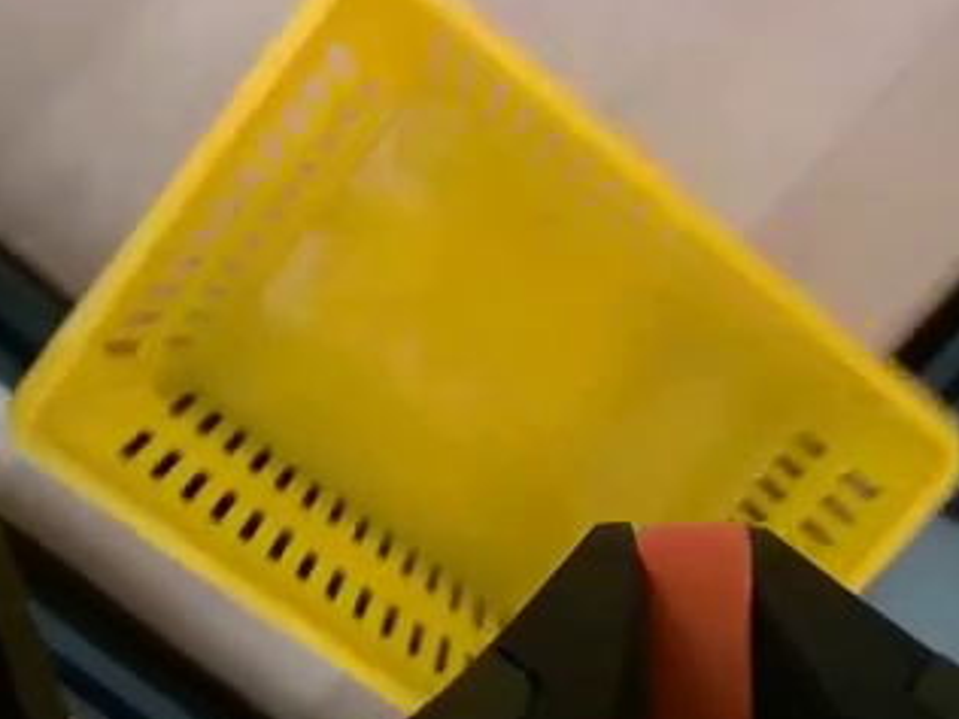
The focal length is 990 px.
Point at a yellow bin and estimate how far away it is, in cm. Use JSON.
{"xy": [468, 374], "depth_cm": 24.3}
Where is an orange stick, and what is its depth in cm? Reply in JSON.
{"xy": [699, 599], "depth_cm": 9.0}
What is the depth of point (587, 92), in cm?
23.2
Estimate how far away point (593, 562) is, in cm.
9.3
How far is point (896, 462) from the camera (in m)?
0.208
